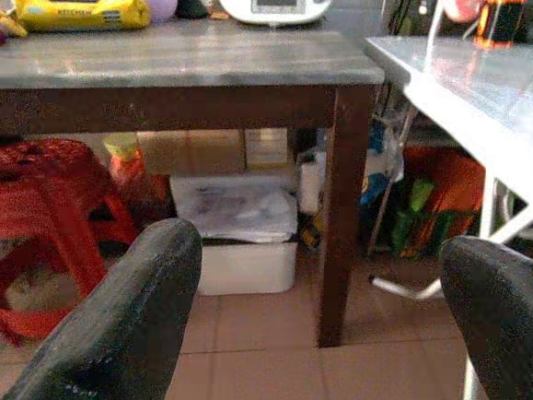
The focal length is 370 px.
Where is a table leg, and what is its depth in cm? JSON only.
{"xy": [354, 100], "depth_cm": 57.6}
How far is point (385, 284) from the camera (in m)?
1.072
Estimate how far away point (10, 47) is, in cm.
65.7
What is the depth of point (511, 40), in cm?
74.3
